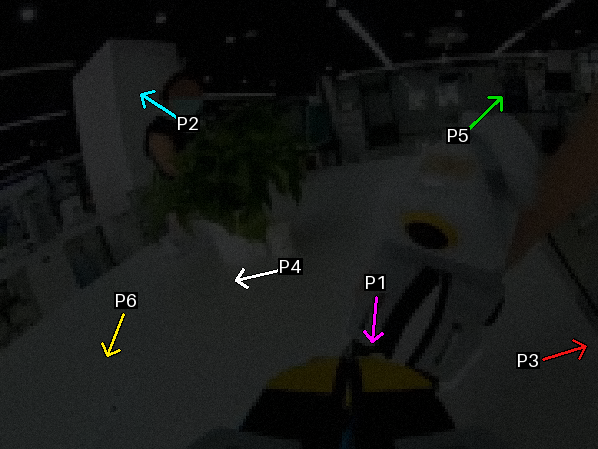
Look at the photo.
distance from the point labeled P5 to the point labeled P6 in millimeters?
6238mm
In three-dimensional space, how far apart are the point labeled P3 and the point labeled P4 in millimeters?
610mm
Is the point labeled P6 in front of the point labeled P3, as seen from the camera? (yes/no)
no
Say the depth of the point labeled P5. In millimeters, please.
4401mm
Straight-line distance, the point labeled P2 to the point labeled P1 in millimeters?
3541mm
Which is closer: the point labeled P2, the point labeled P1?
the point labeled P1
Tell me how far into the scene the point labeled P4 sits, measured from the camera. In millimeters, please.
626mm
